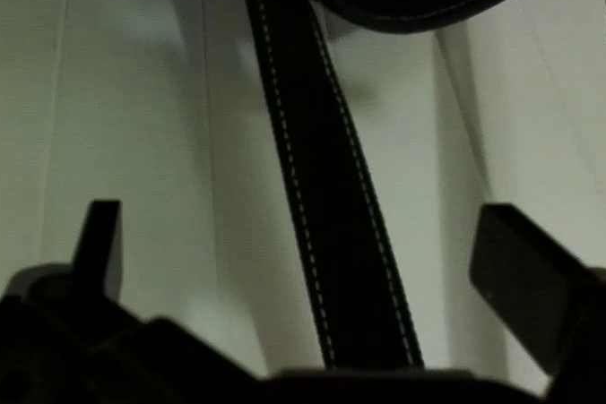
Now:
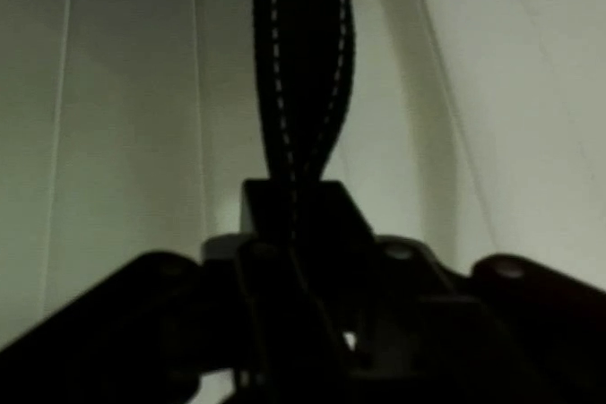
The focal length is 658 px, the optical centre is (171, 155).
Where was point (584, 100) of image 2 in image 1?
[574, 79]
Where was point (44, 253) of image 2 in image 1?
[48, 177]
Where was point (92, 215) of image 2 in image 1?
[99, 144]
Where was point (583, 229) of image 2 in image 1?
[577, 197]
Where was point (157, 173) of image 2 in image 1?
[165, 109]
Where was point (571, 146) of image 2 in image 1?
[564, 119]
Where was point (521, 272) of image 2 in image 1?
on the gripper
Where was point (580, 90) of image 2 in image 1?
[570, 69]
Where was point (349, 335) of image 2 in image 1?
on the gripper
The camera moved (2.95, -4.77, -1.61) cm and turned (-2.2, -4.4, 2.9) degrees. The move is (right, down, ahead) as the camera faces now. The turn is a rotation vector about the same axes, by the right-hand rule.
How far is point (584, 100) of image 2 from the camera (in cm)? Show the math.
In image 1: (574, 79)
Lens distortion: small
Without the rotation = (574, 79) rotated by (2.2, 4.4, -2.9) degrees = (644, 26)
Shift in y = 26 - 100 = -74 px
Pixels from centre = 26 - 155 = -129 px
Depth = (focal length * move down - pixels from centre * move ahead) / shift = (658 * (-4.77) - (-129) * (-1.61)) / (-74) = (-3138.66 - 207.69) / (-74) = -3346.35 / (-74) = 45.2 cm
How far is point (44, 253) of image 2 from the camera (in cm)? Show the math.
In image 1: (48, 177)
Lens distortion: small
Without the rotation = (48, 177) rotated by (2.2, 4.4, -2.9) degrees = (100, 156)
Shift in y = 156 - 253 = -97 px
Pixels from centre = 156 - 155 = 1 px
Depth = (focal length * move down - pixels from centre * move ahead) / shift = (658 * (-4.77) - 1 * (-1.61)) / (-97) = (-3138.66 - (-1.61)) / (-97) = -3137.05 / (-97) = 32.3 cm
